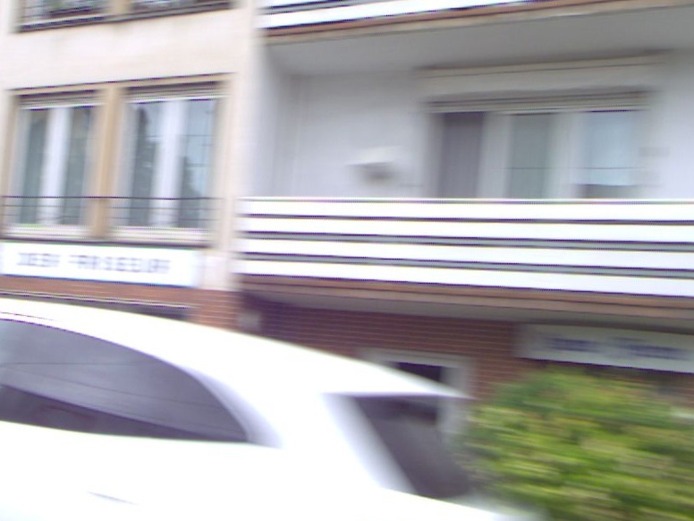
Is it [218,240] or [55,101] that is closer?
[218,240]

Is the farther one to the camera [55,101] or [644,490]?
[55,101]

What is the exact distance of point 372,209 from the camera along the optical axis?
9681 mm

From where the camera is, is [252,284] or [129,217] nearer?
[252,284]

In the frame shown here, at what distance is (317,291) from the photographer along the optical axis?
9.69 meters

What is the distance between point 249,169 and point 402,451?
7.72m

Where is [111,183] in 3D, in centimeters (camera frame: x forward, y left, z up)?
(1080, 294, 94)

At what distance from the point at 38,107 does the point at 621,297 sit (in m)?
7.50

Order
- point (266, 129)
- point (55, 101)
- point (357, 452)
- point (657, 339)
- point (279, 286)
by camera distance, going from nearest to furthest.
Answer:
1. point (357, 452)
2. point (657, 339)
3. point (279, 286)
4. point (266, 129)
5. point (55, 101)

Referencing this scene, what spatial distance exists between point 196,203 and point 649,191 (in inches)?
195

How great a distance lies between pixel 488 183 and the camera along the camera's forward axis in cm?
1084

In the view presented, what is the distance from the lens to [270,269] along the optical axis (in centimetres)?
993

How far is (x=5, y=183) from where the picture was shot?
1140 centimetres

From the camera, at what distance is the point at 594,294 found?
8.83 meters

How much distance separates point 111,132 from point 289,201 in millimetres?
2659

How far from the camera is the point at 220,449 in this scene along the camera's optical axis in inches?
165

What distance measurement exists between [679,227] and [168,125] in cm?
563

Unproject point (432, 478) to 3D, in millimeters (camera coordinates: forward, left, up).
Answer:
(3395, -308, -787)

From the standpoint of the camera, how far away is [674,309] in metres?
8.56

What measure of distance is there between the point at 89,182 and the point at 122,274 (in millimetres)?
1604

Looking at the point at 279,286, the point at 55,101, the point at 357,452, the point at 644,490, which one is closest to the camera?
the point at 357,452

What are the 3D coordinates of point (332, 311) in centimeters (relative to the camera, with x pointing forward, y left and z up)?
(1079, 21, -58)

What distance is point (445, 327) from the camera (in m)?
10.3
